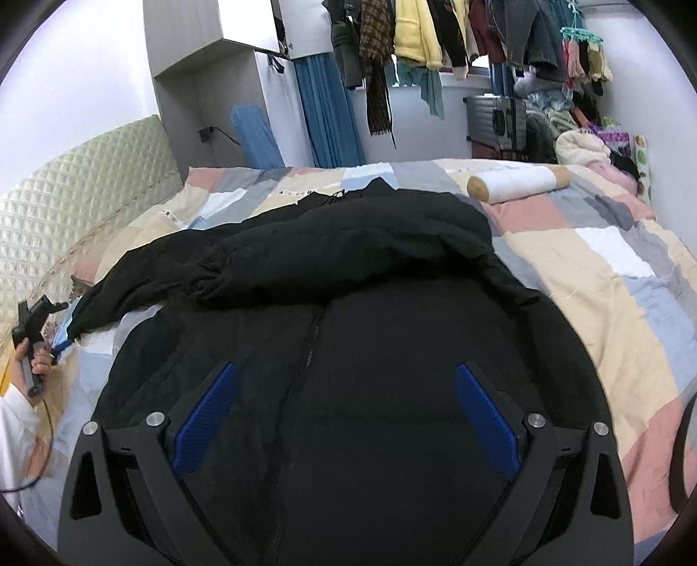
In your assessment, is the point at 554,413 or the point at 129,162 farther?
the point at 129,162

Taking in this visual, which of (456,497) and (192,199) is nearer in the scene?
(456,497)

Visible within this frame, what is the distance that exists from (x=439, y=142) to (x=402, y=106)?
45.5 cm

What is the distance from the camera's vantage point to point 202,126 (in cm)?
128.8

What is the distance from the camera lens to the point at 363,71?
1265 millimetres

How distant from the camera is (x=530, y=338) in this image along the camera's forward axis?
205 millimetres

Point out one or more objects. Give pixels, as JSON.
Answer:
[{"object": "patchwork bed cover", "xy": [610, 278]}]

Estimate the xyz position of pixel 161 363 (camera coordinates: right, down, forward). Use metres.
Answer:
(-0.238, 0.100, 0.280)

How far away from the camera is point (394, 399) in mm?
181

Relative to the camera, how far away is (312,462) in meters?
0.146

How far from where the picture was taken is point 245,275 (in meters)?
0.313

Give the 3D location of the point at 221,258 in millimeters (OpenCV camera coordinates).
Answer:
(-186, -44, 377)

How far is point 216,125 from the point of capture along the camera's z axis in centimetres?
131.2

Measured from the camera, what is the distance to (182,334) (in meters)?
0.315

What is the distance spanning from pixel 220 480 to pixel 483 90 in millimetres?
2672

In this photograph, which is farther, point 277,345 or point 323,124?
point 323,124

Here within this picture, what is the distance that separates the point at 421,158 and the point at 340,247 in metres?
2.263

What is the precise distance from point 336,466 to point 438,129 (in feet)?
8.159
